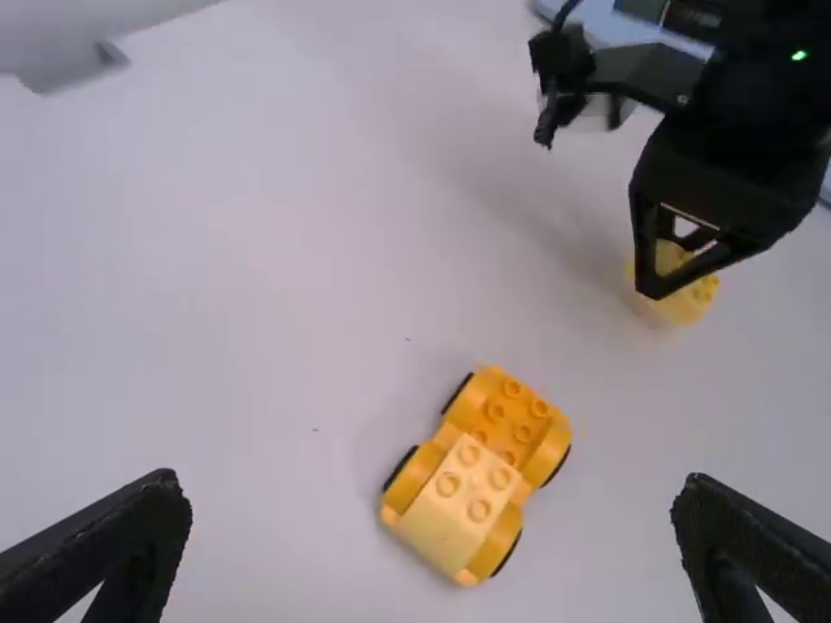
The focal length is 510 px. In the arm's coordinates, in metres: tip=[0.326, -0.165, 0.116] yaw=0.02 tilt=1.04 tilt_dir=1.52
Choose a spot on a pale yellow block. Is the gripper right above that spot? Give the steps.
Pale yellow block: pixel (446, 525)
Where the gripper would land: (386, 585)
Gap right in the picture ≈ 0.021 m
Gap up in the picture ≈ 0.019 m
Picture right, in the arm's axes = (cos(yaw), sin(yaw)) = (cos(0.02), sin(0.02)) = (1.000, 0.020)
Picture up, in the arm's axes = (-sin(yaw), cos(yaw)) = (-0.020, 1.000)
Move = gap right × picture right + gap up × picture up = 0.021 × (1.000, 0.020) + 0.019 × (-0.020, 1.000) = (0.021, 0.019) m
Goal = tip + move = (0.326, -0.165) + (0.021, 0.019) = (0.347, -0.146) m
Distance to move = √(0.021² + 0.019²) = 0.028 m
Lined up (within 0.02 m)? 0.028 ≥ 0.02, so no
